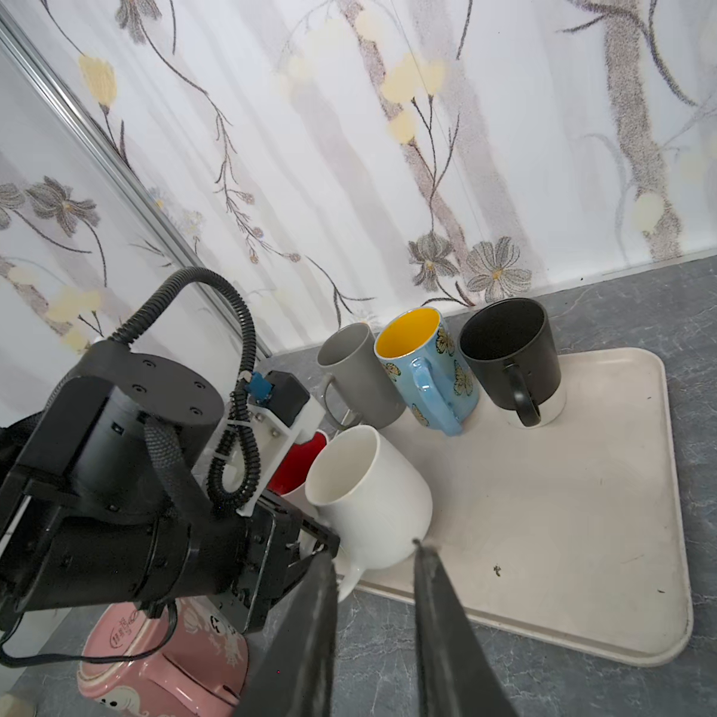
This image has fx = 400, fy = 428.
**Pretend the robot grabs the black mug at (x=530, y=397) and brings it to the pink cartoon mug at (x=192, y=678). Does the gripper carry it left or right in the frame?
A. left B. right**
A

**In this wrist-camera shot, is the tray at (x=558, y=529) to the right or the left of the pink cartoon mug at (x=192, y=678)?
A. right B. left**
A

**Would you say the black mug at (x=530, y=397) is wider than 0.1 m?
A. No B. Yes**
A

